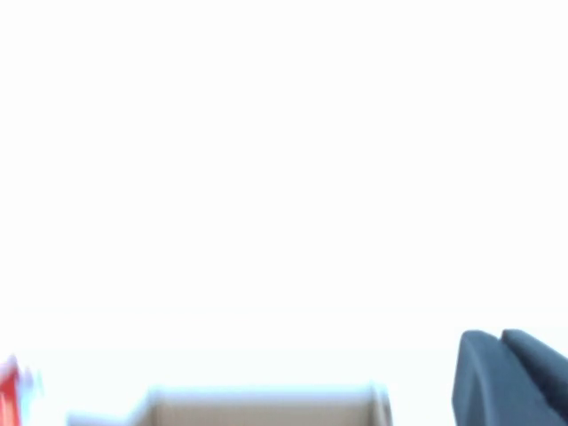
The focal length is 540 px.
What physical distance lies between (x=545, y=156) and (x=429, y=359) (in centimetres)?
27.6

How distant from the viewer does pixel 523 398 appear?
0.287 feet

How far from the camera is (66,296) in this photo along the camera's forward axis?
686 millimetres

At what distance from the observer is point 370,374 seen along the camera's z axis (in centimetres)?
67.4

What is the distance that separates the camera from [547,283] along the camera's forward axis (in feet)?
2.11

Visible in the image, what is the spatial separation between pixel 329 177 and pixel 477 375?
21.56 inches

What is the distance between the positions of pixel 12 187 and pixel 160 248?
19.6cm

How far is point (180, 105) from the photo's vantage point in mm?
642

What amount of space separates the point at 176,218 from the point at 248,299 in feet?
0.44

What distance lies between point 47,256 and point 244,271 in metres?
0.25

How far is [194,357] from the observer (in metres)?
0.69

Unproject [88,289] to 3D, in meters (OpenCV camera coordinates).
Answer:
(-0.244, 0.082, 0.683)

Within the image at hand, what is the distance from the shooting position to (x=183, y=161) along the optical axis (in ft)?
2.13

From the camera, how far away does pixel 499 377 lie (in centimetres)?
9.4

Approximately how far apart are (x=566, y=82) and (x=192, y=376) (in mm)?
566

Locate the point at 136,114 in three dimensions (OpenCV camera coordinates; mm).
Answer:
(-174, -132, 646)

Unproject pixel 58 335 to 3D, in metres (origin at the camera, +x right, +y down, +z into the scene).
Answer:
(-0.287, 0.142, 0.695)

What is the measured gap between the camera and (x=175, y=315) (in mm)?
680
